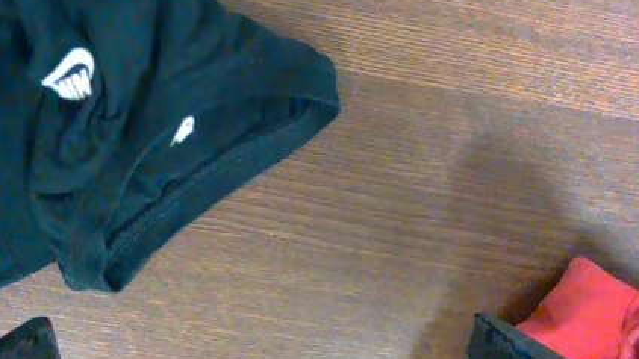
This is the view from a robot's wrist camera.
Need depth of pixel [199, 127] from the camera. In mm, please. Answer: Around 254 mm
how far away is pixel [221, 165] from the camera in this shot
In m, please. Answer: Around 0.265 m
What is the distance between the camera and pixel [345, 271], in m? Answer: Around 0.290 m
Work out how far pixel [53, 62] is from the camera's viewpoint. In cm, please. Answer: Around 23.3 cm
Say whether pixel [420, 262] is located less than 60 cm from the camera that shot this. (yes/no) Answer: Yes
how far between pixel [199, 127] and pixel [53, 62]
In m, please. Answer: Around 0.080 m
